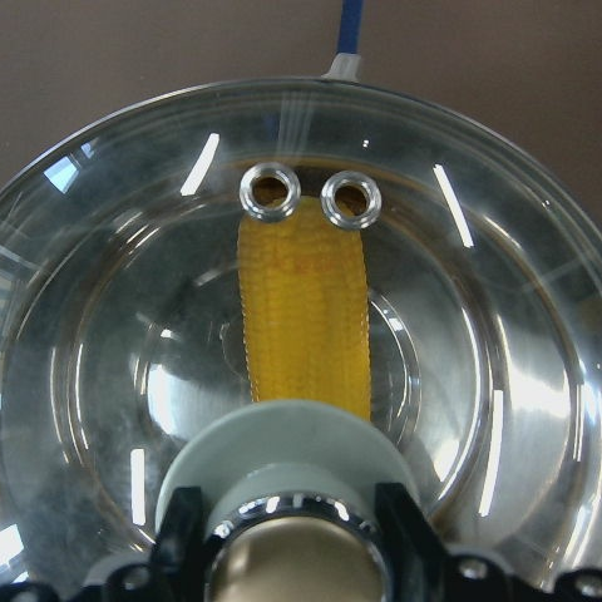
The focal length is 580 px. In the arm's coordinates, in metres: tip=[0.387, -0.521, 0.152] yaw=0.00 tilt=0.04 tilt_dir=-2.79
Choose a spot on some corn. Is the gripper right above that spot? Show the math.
Corn: at (300, 266)
Going straight down, the gripper lands at: (287, 515)
Error right in the picture ~ 0.007 m
Error up in the picture ~ 0.066 m
Picture right, in the arm's axes = (cos(yaw), sin(yaw)) = (cos(0.00), sin(0.00)) = (1.000, 0.000)
Picture up, in the arm's axes = (-sin(yaw), cos(yaw)) = (0.000, 1.000)
Move = error right * picture right + error up * picture up = 0.007 * (1.000, 0.000) + 0.066 * (0.000, 1.000) = (0.007, 0.066) m
New position = tip + move = (0.387, -0.521) + (0.007, 0.066) = (0.394, -0.455) m
Distance to move = sqrt(0.007**2 + 0.066**2) = 0.066 m
Lined up (within 0.02 m)? 0.066 >= 0.02, so no
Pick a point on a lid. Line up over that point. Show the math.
Lid: at (74, 348)
Going straight down, the gripper lands at: (287, 515)
Error right in the picture ~ -0.084 m
Error up in the picture ~ 0.033 m
Picture right, in the arm's axes = (cos(yaw), sin(yaw)) = (cos(0.00), sin(0.00)) = (1.000, 0.000)
Picture up, in the arm's axes = (-sin(yaw), cos(yaw)) = (0.000, 1.000)
Move = error right * picture right + error up * picture up = -0.084 * (1.000, 0.000) + 0.033 * (0.000, 1.000) = (-0.084, 0.033) m
New position = tip + move = (0.387, -0.521) + (-0.084, 0.033) = (0.303, -0.488) m
Distance to move = sqrt((-0.084)**2 + 0.033**2) = 0.090 m
Lined up to begin with (within 0.02 m)? 0.090 >= 0.02, so no
